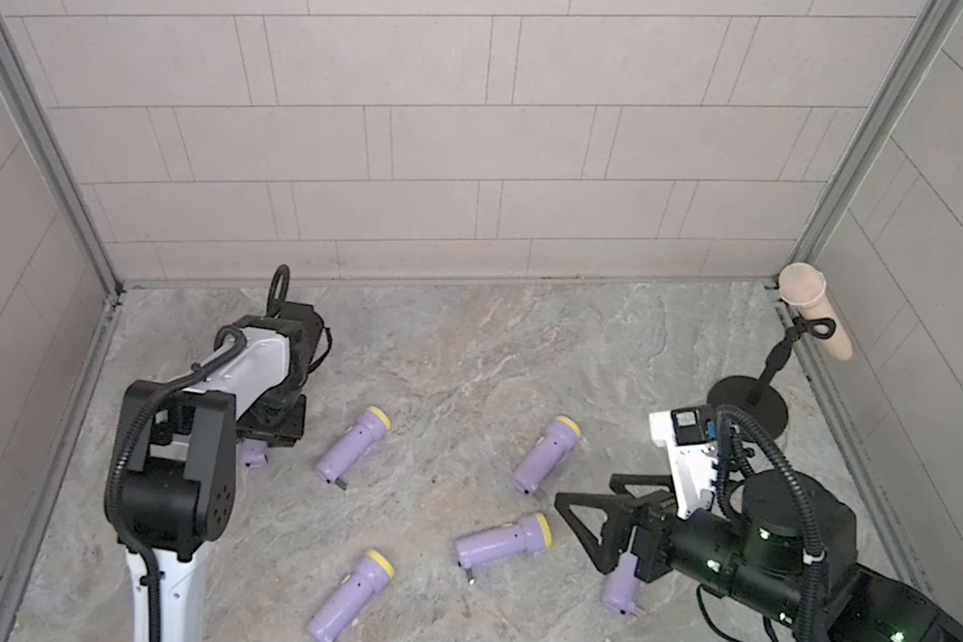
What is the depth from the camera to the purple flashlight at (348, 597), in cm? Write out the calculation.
Actual size: about 12.4 cm
Edges: (309, 636), (387, 558)
Size in pixels = sqrt((387 - 309)^2 + (636 - 558)^2) = 110 px
Focal length: about 720 px
Depth = focal length * actual size / size in pixels = 720 * 12.4 / 110 = 81.2 cm
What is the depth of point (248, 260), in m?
1.21
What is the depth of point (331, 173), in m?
1.09
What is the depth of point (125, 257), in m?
1.20
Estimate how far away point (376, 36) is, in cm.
92.6
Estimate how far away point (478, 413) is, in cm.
104.5
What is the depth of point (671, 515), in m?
0.58
